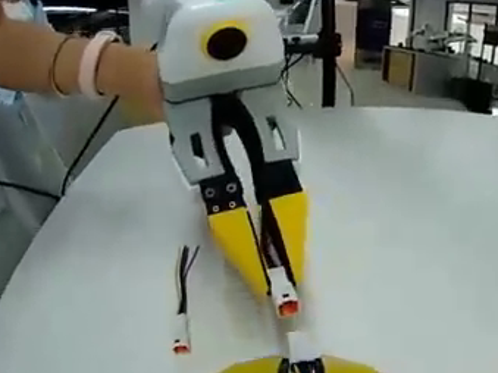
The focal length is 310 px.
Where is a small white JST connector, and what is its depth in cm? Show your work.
Pixel: (285, 297)
Edge pixels: (275, 268), (290, 316)
Size in pixels = sqrt((290 - 275)**2 + (316 - 268)**2) = 50 px
Actual size ~ 2.7 cm
Distance from the camera = focal length * actual size / size in pixels = 310 * 2.7 / 50 = 16.7 cm
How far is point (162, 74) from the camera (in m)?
0.156
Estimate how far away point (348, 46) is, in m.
5.263
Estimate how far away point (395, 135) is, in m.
0.488
